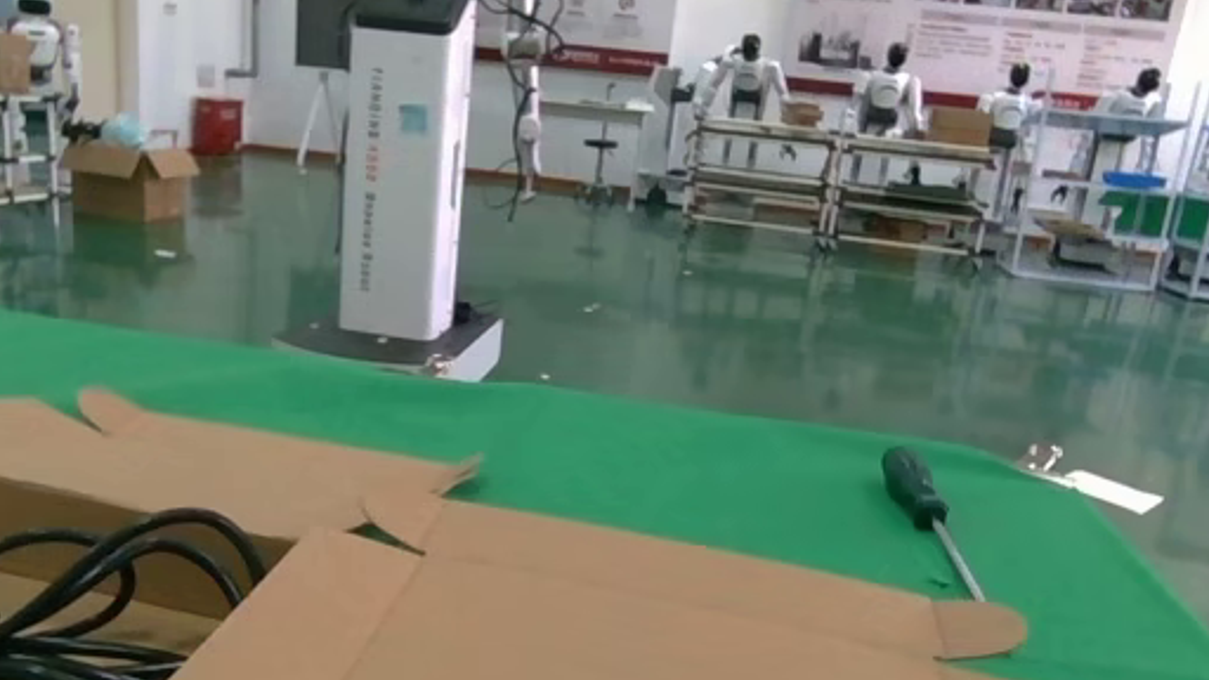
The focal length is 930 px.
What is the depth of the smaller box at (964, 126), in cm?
566.7
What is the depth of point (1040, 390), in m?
3.74
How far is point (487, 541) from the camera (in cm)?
43.9
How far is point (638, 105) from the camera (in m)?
6.35
